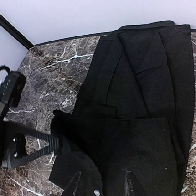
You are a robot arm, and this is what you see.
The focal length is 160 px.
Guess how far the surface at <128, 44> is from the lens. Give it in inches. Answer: 15.0
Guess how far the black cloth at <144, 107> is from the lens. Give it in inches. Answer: 11.2
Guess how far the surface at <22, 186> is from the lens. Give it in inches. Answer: 14.0
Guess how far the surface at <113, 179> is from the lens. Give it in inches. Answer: 9.7
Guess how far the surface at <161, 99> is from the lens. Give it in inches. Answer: 11.0
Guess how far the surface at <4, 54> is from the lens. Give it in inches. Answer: 25.2
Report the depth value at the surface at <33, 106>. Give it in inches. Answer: 18.6
